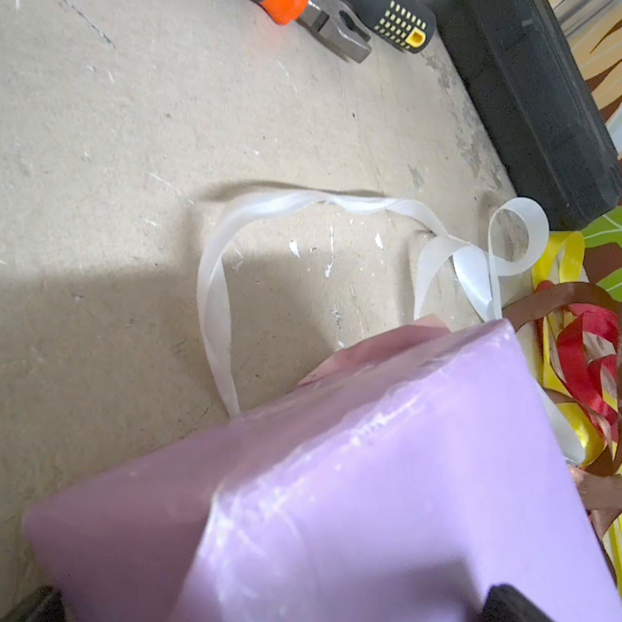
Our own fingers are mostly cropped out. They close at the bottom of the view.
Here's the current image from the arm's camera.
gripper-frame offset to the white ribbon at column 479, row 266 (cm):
right: 15.5, up: 0.6 and forward: 26.5
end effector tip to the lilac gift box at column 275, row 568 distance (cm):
4.0
